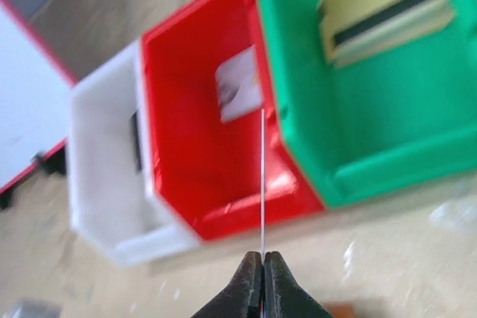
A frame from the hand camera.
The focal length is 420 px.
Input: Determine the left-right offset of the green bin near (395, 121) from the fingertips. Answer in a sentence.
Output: The left/right gap between the gripper fingers and the green bin near (395, 121) measures 9.2 centimeters to the right.
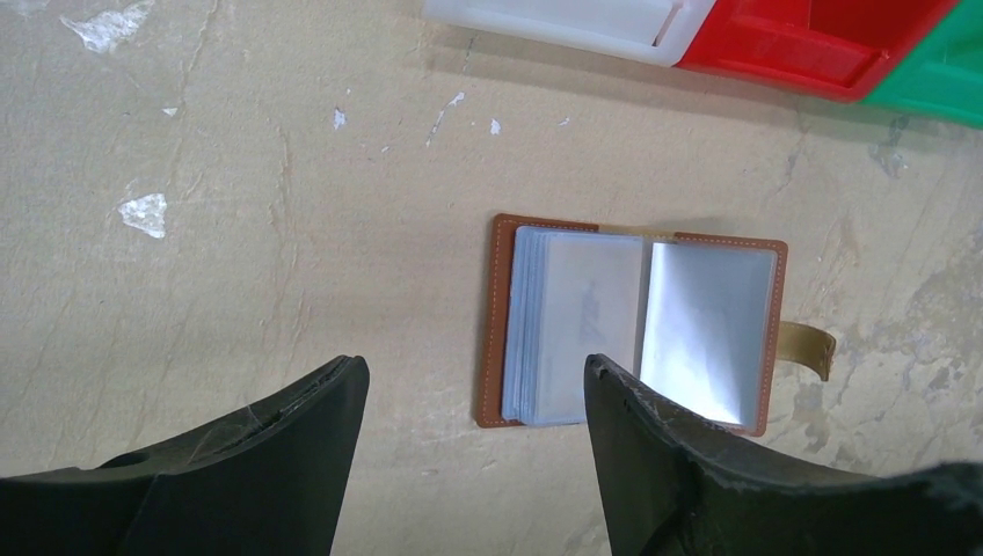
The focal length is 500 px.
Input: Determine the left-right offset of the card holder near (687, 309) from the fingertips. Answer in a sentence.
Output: The left/right gap between the gripper fingers and the card holder near (687, 309) measures 10.3 centimeters to the right.
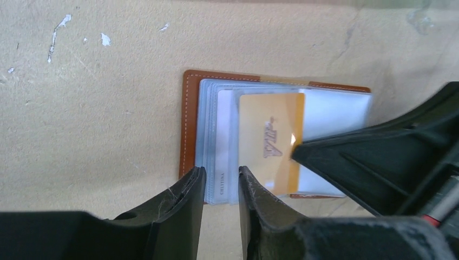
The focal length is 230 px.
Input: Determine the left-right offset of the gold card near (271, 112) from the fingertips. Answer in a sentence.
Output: The left/right gap between the gripper fingers and the gold card near (271, 112) measures 3.7 centimeters to the right.
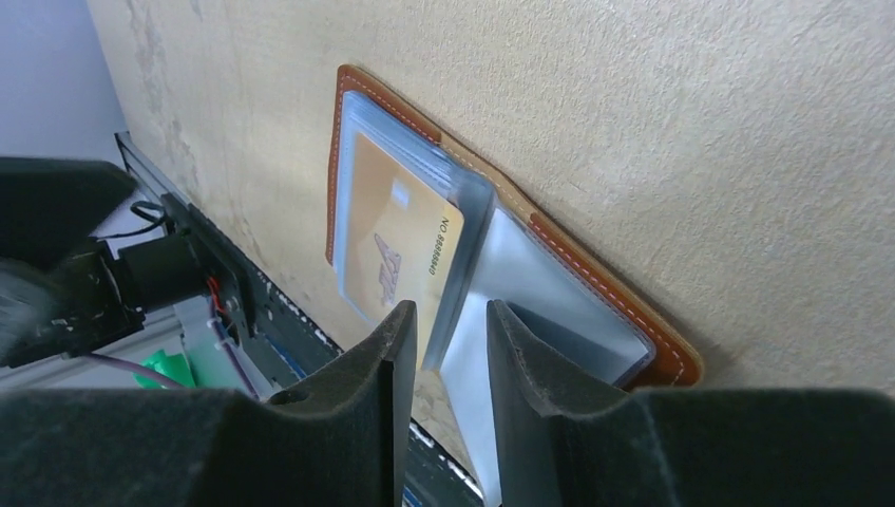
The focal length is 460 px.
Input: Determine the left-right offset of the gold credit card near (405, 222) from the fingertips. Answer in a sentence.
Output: The left/right gap between the gripper fingers and the gold credit card near (405, 222) measures 1.6 centimeters to the left.
